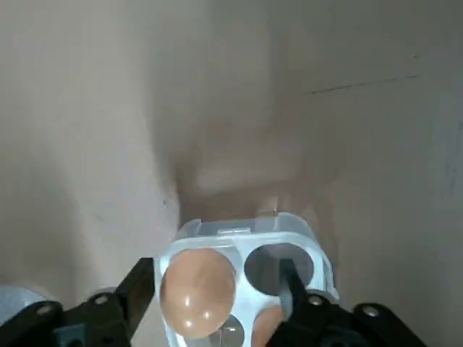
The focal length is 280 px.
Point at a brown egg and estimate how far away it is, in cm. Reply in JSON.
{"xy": [198, 280], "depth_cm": 13.1}
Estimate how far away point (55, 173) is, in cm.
19.5
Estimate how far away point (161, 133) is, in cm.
18.0
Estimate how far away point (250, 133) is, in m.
0.174
